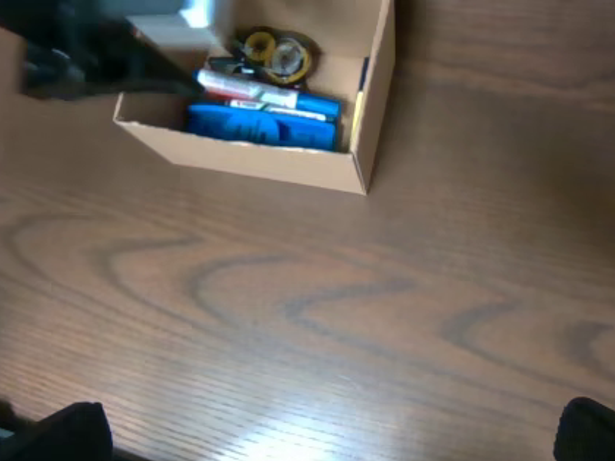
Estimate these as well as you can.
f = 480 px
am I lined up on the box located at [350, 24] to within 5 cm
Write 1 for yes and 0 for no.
0

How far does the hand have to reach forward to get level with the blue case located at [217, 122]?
37.2 cm

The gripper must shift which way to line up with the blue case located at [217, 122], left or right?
Left

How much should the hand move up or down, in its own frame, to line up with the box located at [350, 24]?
8.8 cm up

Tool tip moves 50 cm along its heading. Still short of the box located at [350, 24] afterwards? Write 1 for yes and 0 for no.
0

